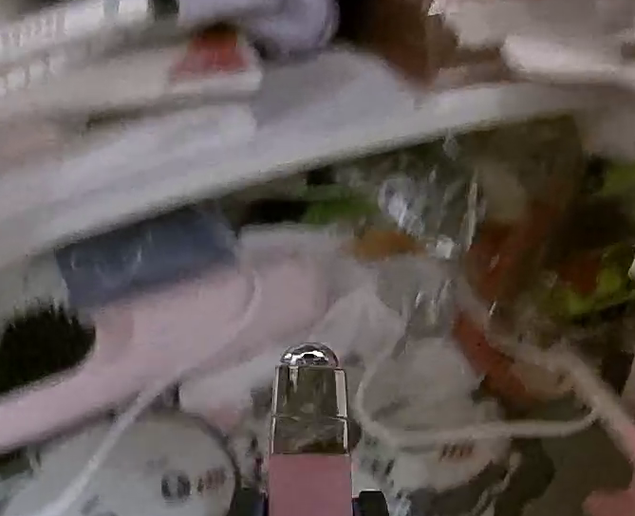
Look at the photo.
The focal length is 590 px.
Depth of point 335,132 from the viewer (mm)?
247 mm
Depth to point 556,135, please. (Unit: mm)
368 mm
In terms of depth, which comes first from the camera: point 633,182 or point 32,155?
point 32,155
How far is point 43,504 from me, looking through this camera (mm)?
182 mm
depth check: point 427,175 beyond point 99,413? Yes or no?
yes
